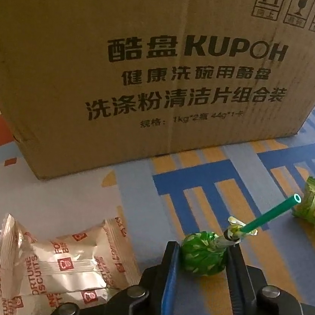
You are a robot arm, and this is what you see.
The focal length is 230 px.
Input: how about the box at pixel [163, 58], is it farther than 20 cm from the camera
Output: no
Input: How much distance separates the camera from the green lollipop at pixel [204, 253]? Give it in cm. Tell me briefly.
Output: It's about 10.4 cm away.
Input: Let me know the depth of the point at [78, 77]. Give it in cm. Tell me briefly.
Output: Around 10.8 cm.
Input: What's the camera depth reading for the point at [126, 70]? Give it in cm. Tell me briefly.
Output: Close to 11.3 cm.
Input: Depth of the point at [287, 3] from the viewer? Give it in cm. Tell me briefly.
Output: I'd say 9.0 cm.
